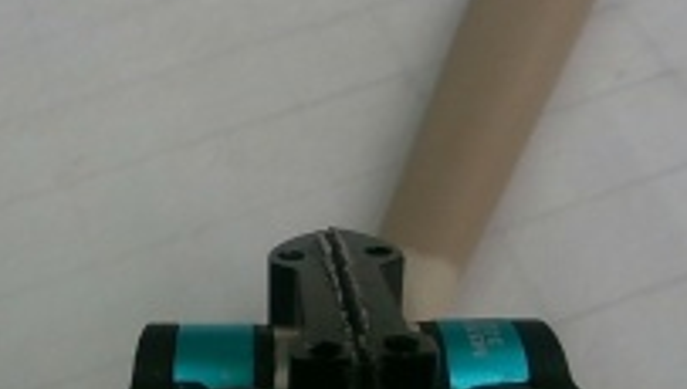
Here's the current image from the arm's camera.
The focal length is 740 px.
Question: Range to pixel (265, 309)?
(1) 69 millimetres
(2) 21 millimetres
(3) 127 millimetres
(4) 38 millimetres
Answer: 3

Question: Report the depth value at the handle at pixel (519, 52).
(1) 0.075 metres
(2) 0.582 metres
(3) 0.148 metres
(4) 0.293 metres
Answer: 3

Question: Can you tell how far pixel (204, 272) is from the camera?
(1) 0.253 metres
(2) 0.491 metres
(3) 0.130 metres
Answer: 3

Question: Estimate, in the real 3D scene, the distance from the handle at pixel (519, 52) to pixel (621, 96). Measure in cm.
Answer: 2.3 centimetres

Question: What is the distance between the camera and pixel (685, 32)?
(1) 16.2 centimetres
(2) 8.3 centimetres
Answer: 1

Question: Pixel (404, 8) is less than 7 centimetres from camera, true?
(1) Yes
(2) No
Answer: 2

